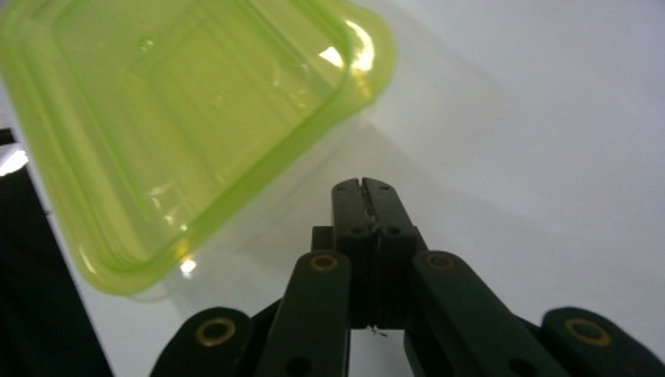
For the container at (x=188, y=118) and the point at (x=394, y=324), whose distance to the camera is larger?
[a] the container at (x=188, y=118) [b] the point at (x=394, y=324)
[a] the container at (x=188, y=118)
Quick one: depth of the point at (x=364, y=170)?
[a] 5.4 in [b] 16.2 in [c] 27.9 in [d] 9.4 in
[a] 5.4 in
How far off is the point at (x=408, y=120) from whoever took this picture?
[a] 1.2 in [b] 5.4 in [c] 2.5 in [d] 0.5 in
[b] 5.4 in
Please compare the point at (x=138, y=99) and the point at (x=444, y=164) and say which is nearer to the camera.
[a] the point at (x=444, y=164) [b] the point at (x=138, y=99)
[a] the point at (x=444, y=164)
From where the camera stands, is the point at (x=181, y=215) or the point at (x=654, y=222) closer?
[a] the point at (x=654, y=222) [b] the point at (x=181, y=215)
[a] the point at (x=654, y=222)
